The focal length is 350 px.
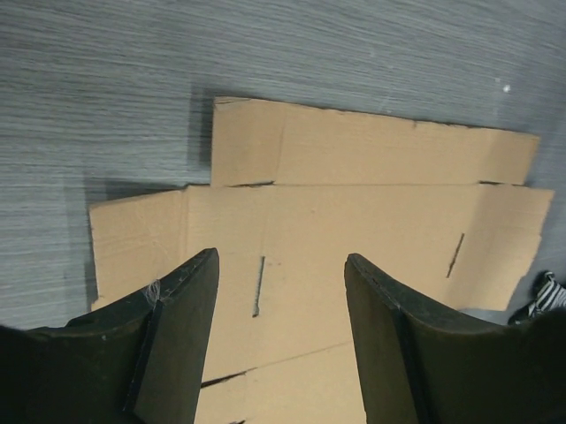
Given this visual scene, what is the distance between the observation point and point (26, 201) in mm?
191

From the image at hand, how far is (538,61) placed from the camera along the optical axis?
34.9cm

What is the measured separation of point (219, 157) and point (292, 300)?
15.2 cm

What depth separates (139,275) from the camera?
0.768ft

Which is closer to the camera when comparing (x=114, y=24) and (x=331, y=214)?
(x=114, y=24)

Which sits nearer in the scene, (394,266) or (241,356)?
(241,356)

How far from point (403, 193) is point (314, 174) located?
0.351ft

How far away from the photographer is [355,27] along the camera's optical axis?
24.3cm

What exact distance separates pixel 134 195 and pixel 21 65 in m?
0.09

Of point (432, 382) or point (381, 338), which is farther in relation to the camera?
point (381, 338)

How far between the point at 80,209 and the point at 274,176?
0.13m

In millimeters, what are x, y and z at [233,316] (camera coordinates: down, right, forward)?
(87, -42, 290)

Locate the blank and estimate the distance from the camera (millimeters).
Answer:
(354, 221), 313 millimeters

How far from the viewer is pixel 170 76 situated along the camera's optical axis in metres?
0.20

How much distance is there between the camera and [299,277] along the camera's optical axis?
30.8cm

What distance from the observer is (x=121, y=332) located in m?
0.06

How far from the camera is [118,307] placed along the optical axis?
0.08m

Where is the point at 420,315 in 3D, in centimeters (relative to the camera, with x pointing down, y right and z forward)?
(2.3, 3.1, 7.8)
